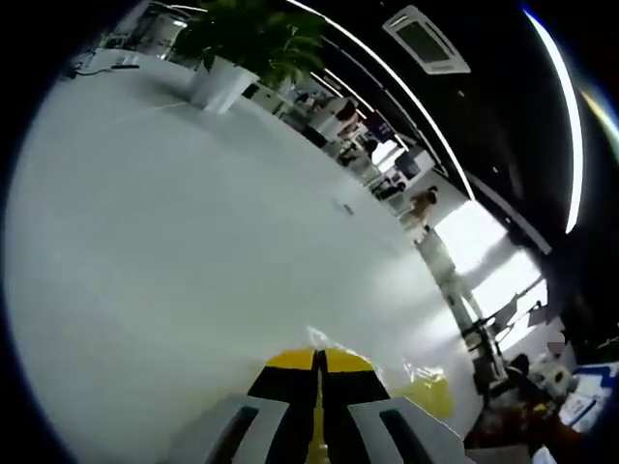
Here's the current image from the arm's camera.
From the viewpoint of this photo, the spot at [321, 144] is 243.9 cm away.
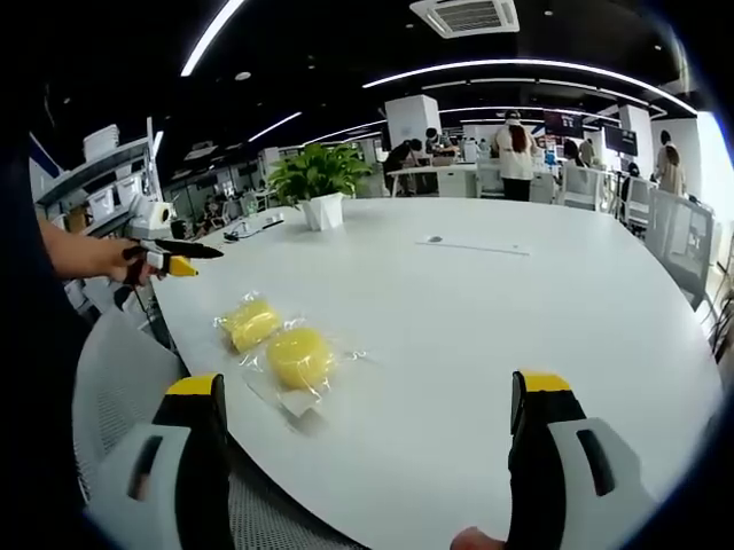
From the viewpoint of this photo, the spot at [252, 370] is 28.6 cm away.
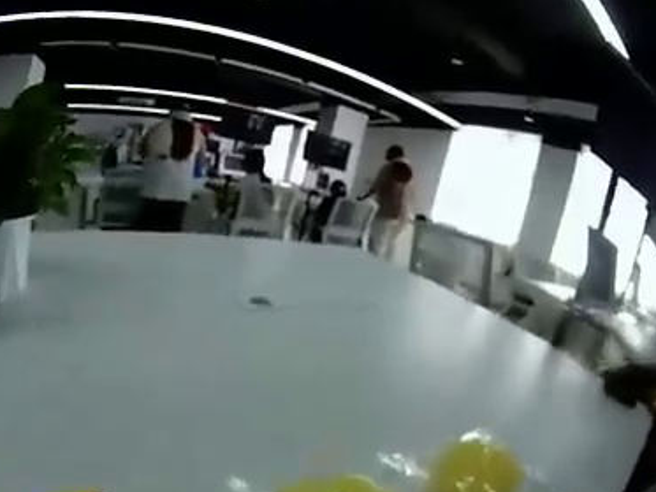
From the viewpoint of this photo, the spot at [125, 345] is 38.2 cm away.
